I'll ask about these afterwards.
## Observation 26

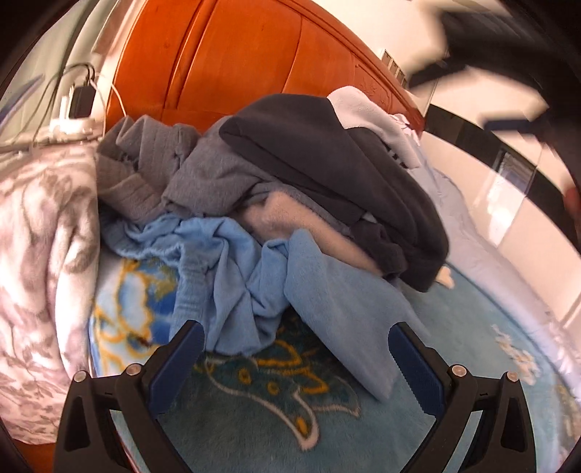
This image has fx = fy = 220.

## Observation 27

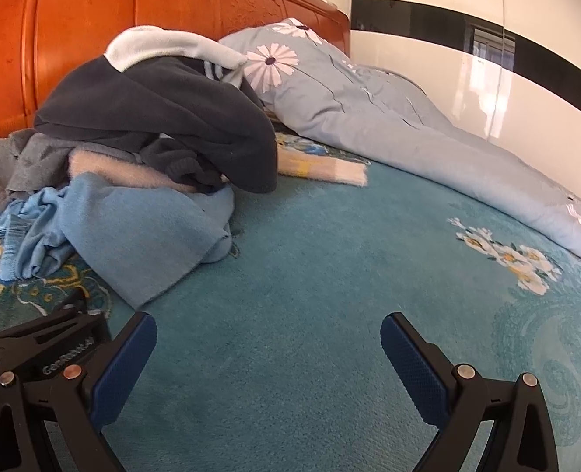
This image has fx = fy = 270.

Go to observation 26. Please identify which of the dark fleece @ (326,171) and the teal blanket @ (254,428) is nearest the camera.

teal blanket

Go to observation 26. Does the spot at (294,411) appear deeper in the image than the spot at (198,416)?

yes

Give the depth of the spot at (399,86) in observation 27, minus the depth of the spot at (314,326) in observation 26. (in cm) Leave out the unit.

75.9

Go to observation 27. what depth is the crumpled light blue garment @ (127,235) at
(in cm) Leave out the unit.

18.1

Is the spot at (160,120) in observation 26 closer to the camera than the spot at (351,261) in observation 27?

no

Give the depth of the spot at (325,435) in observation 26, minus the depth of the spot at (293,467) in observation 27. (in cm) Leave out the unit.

3.3

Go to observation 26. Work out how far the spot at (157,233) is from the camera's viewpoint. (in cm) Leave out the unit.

18.9

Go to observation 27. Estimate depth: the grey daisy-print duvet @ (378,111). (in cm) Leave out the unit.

66.5

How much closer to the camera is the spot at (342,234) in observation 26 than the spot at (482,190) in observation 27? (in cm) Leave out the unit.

19.3

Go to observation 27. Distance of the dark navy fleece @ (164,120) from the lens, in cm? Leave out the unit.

22.6

